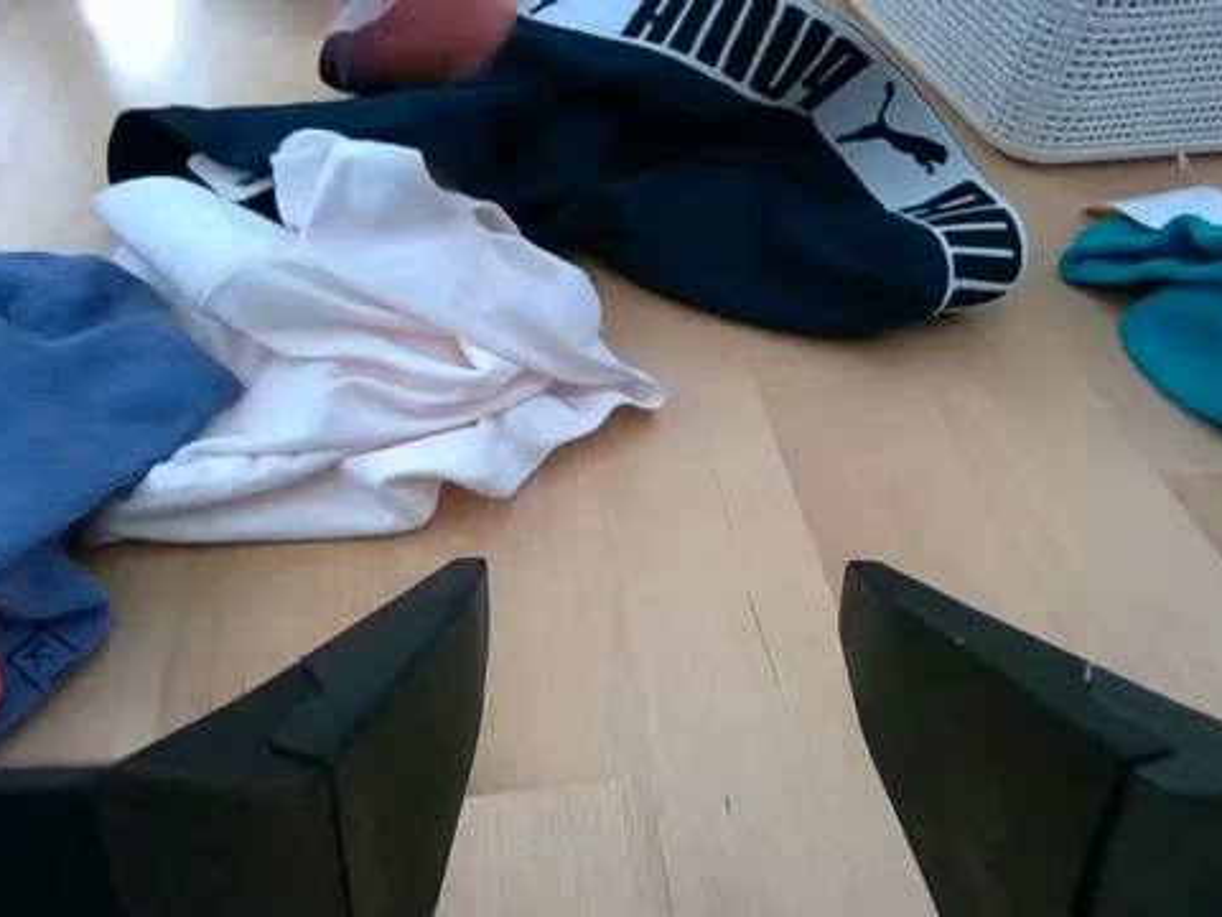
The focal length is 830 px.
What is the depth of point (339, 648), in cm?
7.5
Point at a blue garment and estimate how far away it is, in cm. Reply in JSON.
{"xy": [1, 383], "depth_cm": 17.9}
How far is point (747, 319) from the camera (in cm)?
24.5
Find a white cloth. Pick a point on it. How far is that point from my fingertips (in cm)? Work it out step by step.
Where the fingertips would meet: pixel (676, 599), depth ≈ 10.9 cm
White cloth: pixel (398, 322), depth ≈ 19.4 cm
Ahead = object depth − fingertip depth = 19.4 − 10.9 = 8.5 cm
Right of the fingertips ≈ -5.7 cm
Down from the fingertips ≈ -5.1 cm
Distance = √(ahead² + right² + down²) = √(8.5² + (-5.7)² + (-5.1)²) = 11.4 cm
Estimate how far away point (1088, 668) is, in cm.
7.2
